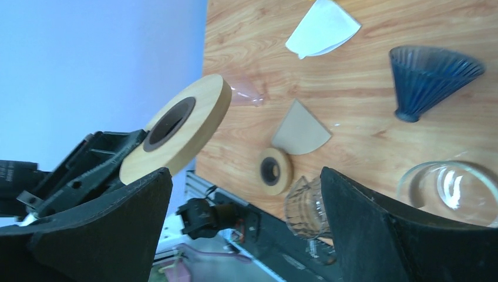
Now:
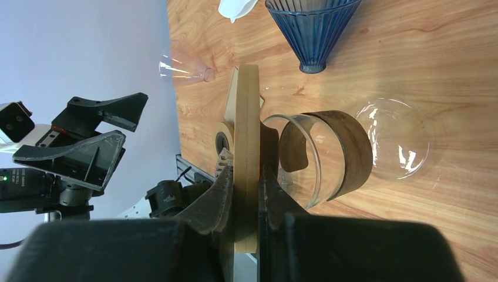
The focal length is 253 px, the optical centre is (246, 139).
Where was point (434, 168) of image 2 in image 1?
out of view
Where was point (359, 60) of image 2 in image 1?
[457, 118]
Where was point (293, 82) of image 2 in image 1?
[373, 124]
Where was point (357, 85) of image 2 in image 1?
[452, 138]
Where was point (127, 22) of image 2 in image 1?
[164, 33]
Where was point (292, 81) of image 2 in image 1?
[372, 123]
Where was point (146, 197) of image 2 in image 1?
[177, 212]
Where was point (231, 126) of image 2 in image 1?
[284, 153]
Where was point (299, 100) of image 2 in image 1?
[379, 141]
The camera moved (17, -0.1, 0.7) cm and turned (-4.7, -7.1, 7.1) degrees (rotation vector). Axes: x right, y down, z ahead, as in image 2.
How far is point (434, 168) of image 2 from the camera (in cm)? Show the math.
Same point in image 1: out of view, so can't triangulate
Estimated depth: about 21.4 cm
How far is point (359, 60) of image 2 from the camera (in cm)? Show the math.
Same point in image 1: (457, 118)
Lens distortion: small
Corrected for the turn = (457, 118) rotated by (4.7, 7.1, -7.1) degrees = (514, 61)
Parallax in x = 514 - 359 = 155 px
Pixels from centre = 514 - 246 = 268 px
Depth = (focal length * move right - pixels from centre * move ahead) / parallax = (253 * 17 - 268 * 0.7) / 155 = (4301 - 187.6) / 155 = 4113.4 / 155 = 26.5 cm
